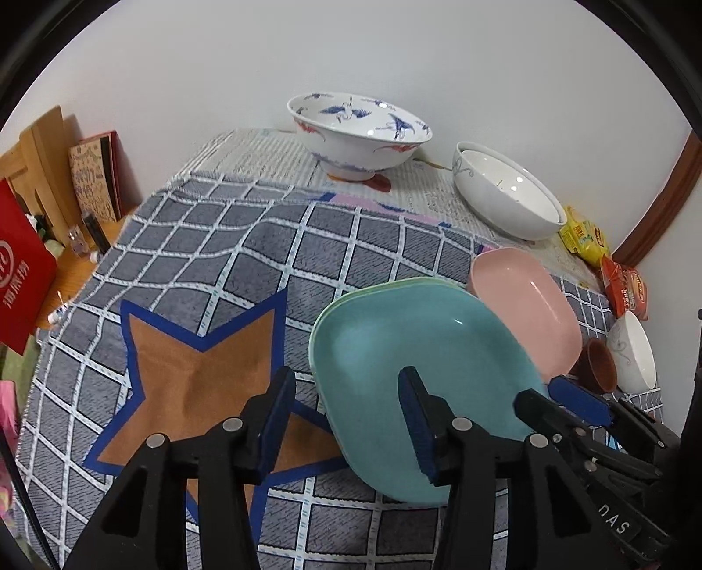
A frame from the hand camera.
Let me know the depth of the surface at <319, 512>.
Roughly 12.5 cm.

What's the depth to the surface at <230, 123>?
Roughly 35.5 cm.

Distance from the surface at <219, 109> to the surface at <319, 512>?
Roughly 53.7 cm.

